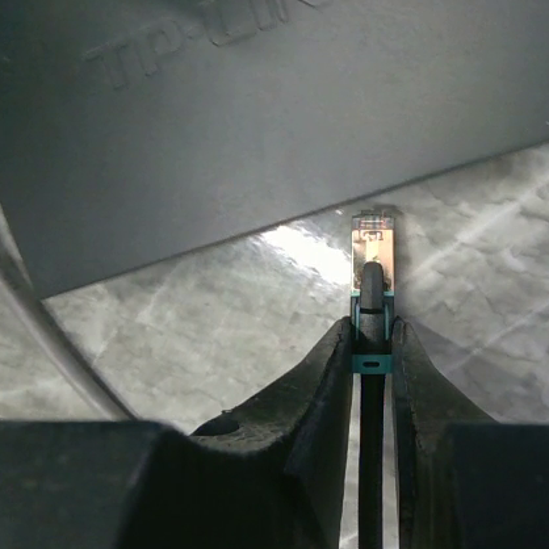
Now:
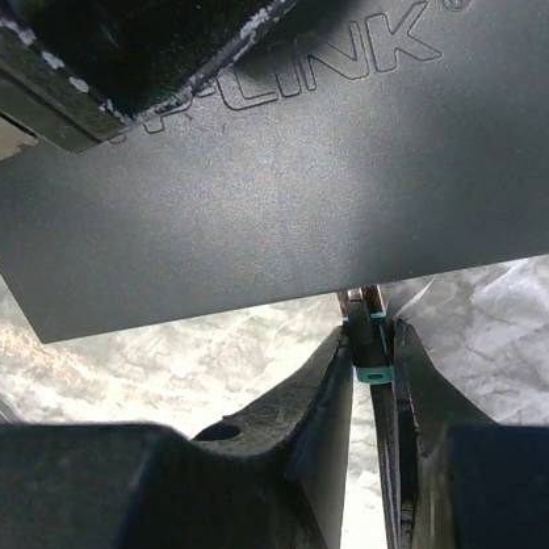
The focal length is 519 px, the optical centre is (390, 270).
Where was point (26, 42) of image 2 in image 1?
out of view
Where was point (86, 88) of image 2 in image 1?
moved
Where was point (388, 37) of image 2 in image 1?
moved
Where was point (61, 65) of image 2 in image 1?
moved
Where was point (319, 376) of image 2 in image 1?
on the gripper
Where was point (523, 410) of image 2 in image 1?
out of view
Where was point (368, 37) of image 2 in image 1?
moved
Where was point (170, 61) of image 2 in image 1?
moved
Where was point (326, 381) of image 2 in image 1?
on the gripper
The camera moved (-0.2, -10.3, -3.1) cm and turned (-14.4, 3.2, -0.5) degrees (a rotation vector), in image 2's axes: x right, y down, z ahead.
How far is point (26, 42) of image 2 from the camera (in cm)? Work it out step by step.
In image 1: out of view, so can't triangulate
Depth by eye ≈ 5.5 cm
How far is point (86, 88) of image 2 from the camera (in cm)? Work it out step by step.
In image 1: it moved, so can't triangulate
Depth by eye ≈ 6.3 cm
